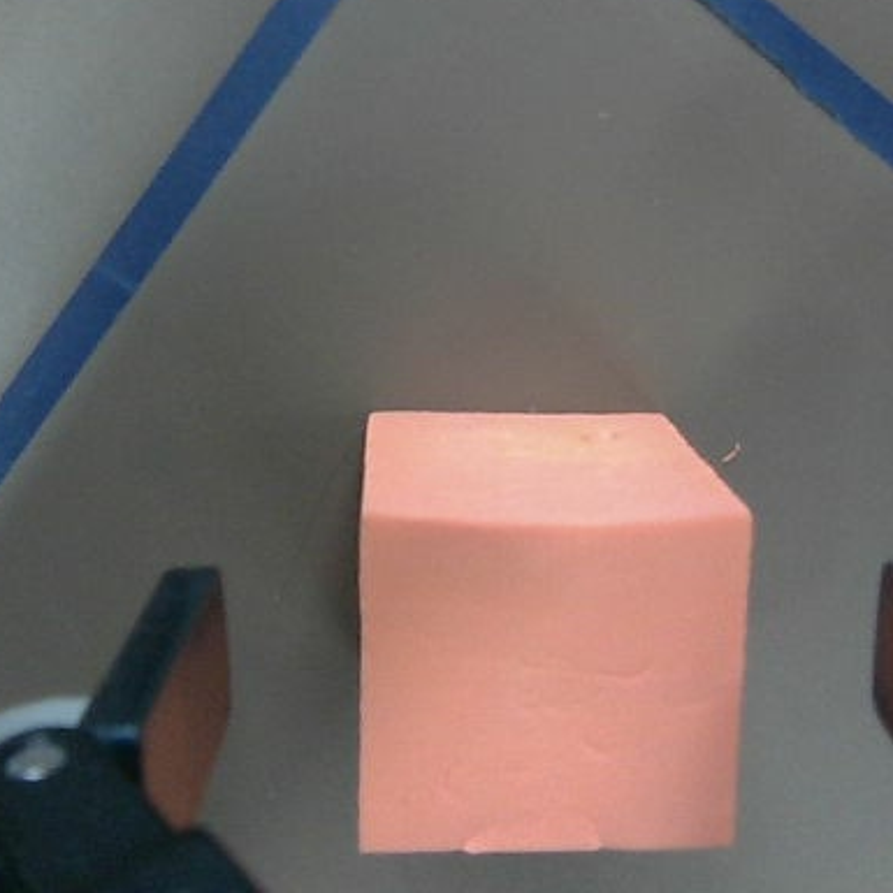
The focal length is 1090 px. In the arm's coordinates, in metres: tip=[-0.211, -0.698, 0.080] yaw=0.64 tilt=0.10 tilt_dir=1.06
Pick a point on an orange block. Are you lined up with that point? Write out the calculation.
Orange block: pixel (548, 662)
Going straight down, the gripper lands at: (534, 560)
Offset right in the picture ≈ 0.002 m
Offset up in the picture ≈ -0.018 m
Picture right, in the arm's axes = (cos(yaw), sin(yaw)) = (cos(0.64), sin(0.64)) = (0.802, 0.597)
Picture up, in the arm's axes = (-sin(yaw), cos(yaw)) = (-0.597, 0.802)
Move = offset right × picture right + offset up × picture up = 0.002 × (0.802, 0.597) + (-0.018) × (-0.597, 0.802) = (0.012, -0.013) m
New position = tip + move = (-0.211, -0.698) + (0.012, -0.013) = (-0.199, -0.711) m
Distance to move = √(0.012² + (-0.013)²) = 0.018 m
Lined up (within 0.02 m)? 0.018 < 0.02, so yes
